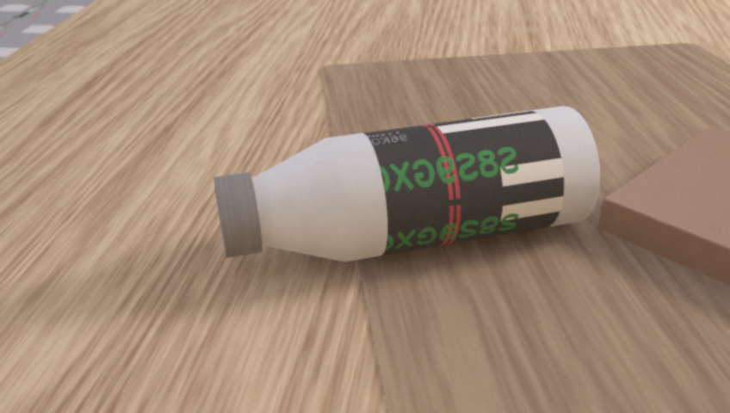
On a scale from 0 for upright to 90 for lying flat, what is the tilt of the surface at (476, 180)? 31 degrees
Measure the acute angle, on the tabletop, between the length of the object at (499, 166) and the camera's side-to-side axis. 15 degrees
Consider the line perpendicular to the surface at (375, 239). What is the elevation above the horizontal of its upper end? 13 degrees
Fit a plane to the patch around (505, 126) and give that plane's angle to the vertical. 80 degrees
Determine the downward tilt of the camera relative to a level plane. 31 degrees
